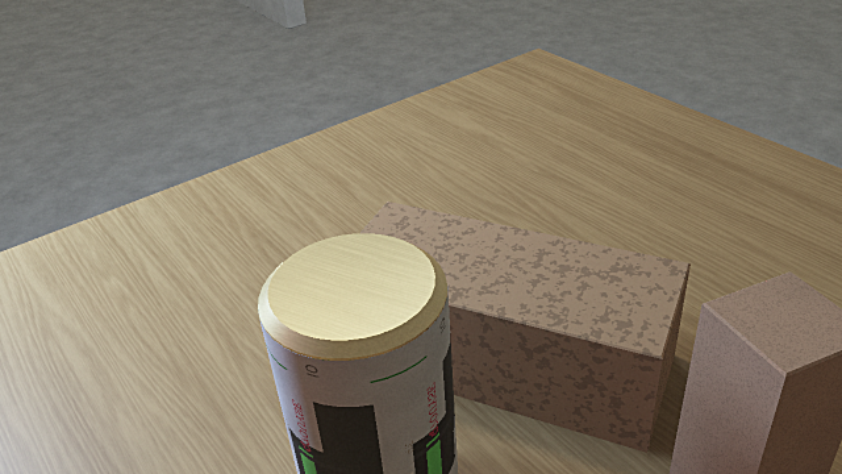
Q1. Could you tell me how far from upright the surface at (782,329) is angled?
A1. 90 deg.

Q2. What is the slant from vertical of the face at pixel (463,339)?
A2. 0 deg.

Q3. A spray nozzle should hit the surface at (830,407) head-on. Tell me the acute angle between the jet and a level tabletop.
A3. 0 deg.

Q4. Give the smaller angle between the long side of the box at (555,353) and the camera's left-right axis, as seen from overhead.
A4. 25 deg.

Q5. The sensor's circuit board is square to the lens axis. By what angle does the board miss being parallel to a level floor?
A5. 54 deg.

